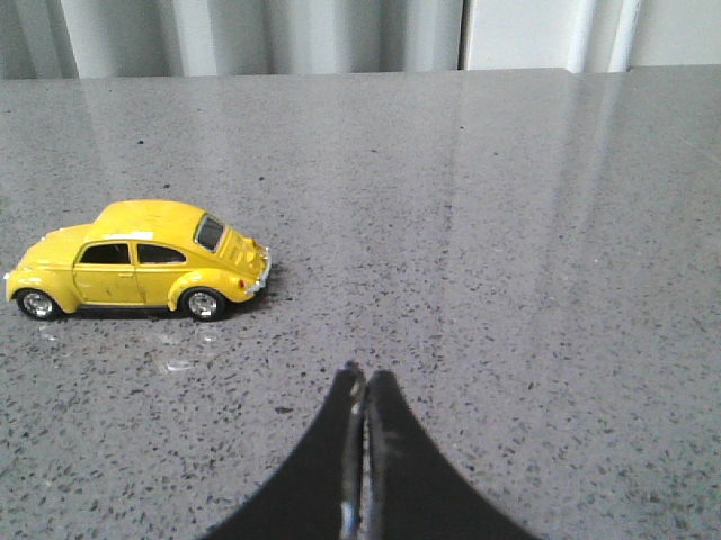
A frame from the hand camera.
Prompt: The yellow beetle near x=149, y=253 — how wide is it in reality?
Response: 4.7 centimeters

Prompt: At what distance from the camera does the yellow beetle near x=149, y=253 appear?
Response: 22.8 centimeters

